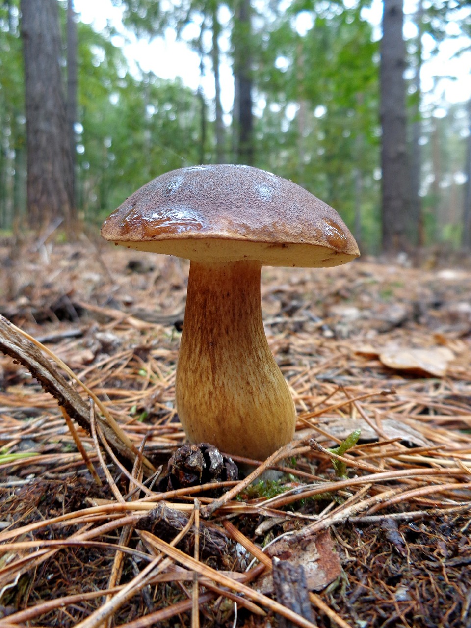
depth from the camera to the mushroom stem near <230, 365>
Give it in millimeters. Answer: I'd say 178 mm.
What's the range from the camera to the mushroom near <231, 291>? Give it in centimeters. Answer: I'd estimate 18.1 cm.
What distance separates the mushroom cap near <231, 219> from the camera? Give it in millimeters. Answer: Depth: 138 mm.
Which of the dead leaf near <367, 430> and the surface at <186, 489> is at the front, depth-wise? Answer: The surface at <186, 489>.
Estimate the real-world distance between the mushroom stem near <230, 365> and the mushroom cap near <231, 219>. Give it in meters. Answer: I get 0.061 m.
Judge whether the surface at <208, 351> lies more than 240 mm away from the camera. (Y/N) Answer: N.
